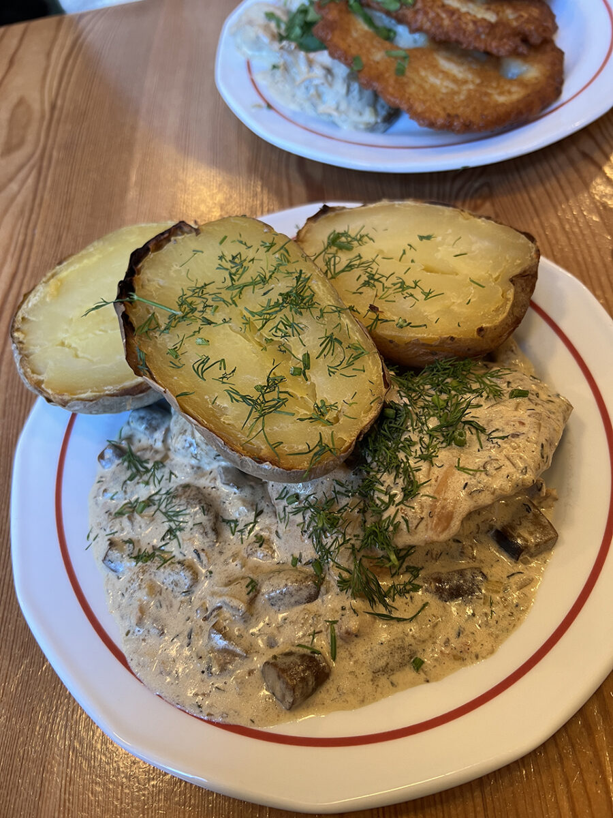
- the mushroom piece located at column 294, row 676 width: 2.3 cm
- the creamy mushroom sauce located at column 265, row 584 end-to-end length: 16.7 cm
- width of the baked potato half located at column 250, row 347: 7.2 cm
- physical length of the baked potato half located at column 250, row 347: 10.7 cm
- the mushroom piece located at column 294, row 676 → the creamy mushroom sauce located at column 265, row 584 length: 3.7 cm
